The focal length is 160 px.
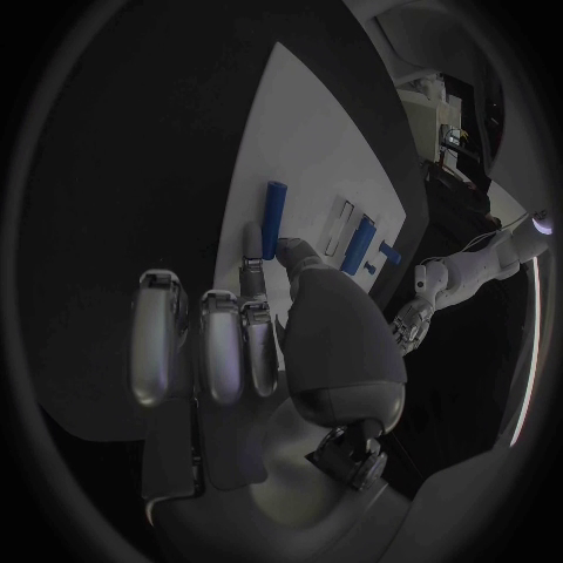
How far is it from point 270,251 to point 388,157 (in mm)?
217

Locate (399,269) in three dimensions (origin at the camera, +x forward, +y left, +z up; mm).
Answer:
(437, -411, 30)

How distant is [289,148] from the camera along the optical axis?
0.108m

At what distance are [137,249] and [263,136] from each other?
0.113m

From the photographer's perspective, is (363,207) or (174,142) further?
(363,207)

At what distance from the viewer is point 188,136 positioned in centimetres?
7.4

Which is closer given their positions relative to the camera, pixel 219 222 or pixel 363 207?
pixel 219 222

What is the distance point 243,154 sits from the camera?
95 mm

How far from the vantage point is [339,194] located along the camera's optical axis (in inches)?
6.18

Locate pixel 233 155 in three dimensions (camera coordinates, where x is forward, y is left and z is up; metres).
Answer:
(0.094, 0.030, 0.069)

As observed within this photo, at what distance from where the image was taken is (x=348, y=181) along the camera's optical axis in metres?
0.155

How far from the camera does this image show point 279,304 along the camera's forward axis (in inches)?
7.32

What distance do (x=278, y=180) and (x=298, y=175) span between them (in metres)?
0.020

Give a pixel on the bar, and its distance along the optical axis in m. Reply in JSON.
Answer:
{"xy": [271, 212], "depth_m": 0.113}

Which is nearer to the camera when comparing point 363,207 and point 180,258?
point 180,258

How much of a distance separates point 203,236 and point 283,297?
105 mm

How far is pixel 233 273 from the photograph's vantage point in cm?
13.7

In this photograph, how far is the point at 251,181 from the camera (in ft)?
0.354
